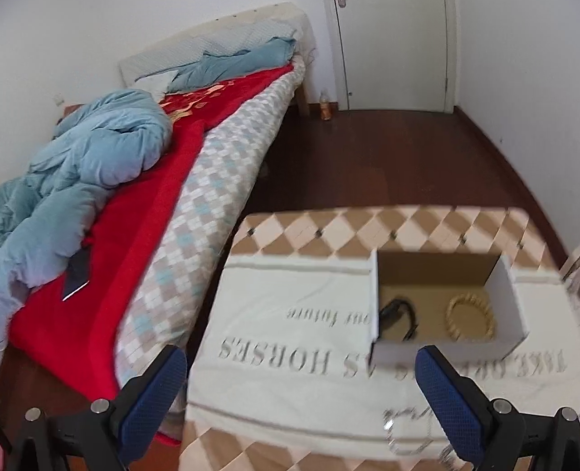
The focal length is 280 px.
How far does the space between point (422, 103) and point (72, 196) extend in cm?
226.6

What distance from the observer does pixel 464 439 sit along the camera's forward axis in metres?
0.053

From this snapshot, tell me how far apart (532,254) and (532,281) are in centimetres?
6.3

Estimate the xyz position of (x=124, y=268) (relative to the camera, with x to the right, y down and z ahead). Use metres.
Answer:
(-0.284, 0.049, 0.414)

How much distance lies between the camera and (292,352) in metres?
0.320

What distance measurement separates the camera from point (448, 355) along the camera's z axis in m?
0.244

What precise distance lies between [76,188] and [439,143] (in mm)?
1798

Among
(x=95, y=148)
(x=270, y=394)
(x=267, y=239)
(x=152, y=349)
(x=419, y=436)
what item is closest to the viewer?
(x=419, y=436)

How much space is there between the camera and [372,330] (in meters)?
0.250

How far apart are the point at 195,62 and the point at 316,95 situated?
0.982m

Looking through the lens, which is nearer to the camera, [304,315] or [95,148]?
[304,315]

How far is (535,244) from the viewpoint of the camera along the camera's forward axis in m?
0.353

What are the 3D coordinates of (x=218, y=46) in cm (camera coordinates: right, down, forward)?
(-53.1, -141.1, 166.3)

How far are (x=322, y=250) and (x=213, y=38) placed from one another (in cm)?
200.3

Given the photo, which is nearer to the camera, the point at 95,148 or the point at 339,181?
the point at 95,148

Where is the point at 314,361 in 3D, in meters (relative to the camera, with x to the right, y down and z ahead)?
(0.028, 0.150, 0.306)

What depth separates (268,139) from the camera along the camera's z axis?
880 mm

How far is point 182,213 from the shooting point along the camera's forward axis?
1.779ft

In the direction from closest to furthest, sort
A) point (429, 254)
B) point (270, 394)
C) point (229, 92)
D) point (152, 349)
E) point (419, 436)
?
point (419, 436) → point (270, 394) → point (429, 254) → point (152, 349) → point (229, 92)

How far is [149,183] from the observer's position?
0.609 metres

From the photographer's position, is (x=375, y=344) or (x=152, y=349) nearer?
(x=375, y=344)

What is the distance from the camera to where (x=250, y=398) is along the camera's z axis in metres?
0.284

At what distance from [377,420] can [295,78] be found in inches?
61.55
